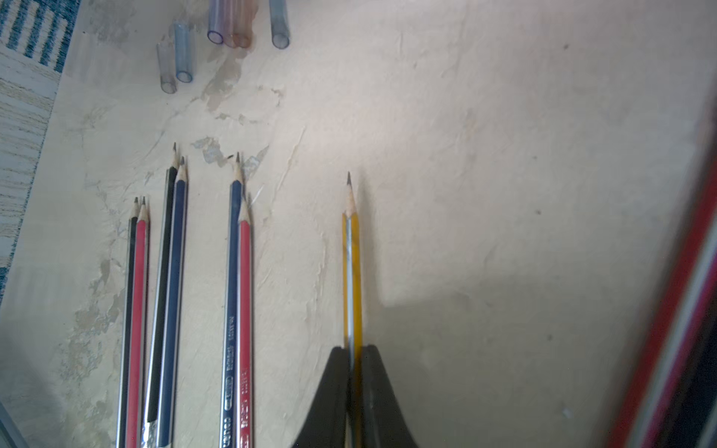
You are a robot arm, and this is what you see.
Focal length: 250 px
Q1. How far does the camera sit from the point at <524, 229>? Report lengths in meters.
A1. Roughly 0.089m from the viewpoint.

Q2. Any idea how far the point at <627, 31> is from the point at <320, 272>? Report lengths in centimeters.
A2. Somewhere around 14.1cm.

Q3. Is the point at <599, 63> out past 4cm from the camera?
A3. yep

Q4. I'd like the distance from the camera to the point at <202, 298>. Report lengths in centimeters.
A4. 15.3cm.

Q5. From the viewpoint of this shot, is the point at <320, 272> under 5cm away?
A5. nope

